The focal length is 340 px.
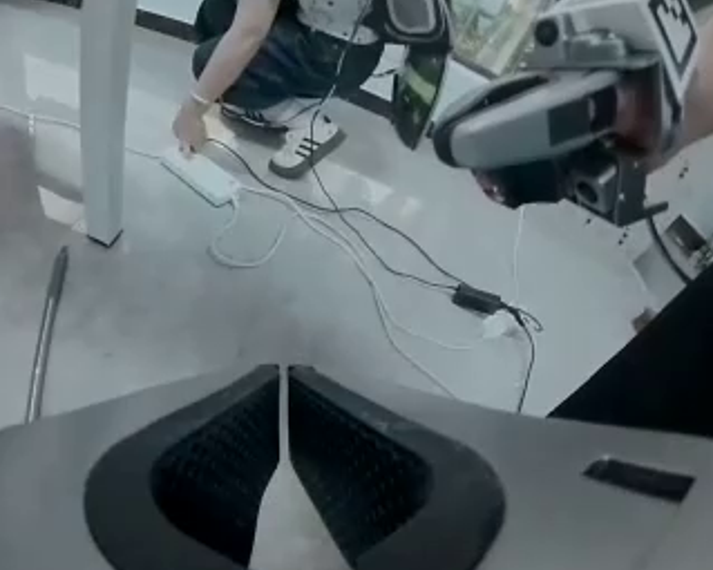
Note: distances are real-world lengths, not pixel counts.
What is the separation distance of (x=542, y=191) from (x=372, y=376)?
52.1cm

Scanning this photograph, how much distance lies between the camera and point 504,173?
0.665 ft

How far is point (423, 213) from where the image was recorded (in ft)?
3.778

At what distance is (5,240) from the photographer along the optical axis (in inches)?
15.65

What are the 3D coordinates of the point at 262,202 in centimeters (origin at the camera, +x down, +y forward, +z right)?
(-20.6, 81.0, -23.3)

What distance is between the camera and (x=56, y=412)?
349 mm

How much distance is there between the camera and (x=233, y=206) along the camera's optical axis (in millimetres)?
749

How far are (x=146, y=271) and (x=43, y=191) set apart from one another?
307 millimetres

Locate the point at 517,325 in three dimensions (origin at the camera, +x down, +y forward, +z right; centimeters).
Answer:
(12.6, 99.9, 46.6)

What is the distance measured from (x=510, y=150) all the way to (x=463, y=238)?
1.063 m

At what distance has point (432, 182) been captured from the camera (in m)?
1.358

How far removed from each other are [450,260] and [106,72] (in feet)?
3.198

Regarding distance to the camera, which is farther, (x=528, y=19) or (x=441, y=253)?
(x=528, y=19)

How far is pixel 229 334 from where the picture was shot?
22.26 inches

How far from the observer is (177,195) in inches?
26.60

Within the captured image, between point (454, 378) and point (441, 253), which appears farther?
point (441, 253)

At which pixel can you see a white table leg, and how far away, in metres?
[126, 21], 0.252 metres

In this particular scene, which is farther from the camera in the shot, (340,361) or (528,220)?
(528,220)
